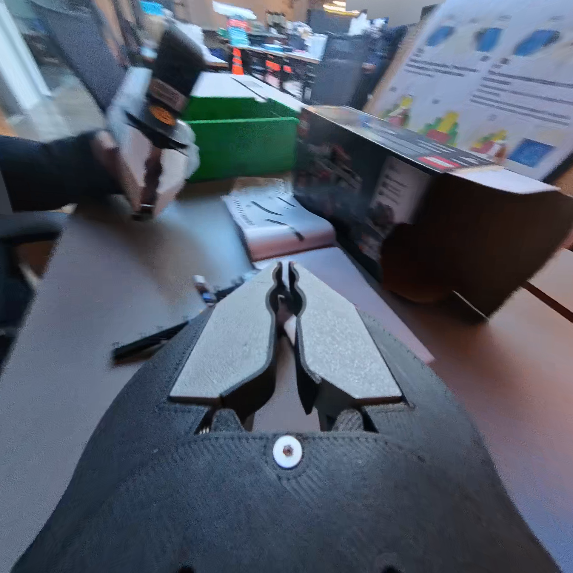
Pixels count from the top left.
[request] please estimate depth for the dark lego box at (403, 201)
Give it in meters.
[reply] The camera is 0.247 meters from the dark lego box at (403, 201).
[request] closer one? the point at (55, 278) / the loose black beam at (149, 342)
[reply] I'd say the loose black beam at (149, 342).
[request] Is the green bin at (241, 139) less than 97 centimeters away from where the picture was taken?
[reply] Yep.
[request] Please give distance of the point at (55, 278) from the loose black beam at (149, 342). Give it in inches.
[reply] About 6.4 inches, straight-line.
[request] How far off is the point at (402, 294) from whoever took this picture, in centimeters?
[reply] Depth: 29.0 centimeters.
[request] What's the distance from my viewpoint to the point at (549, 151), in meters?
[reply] 0.257 meters, roughly.
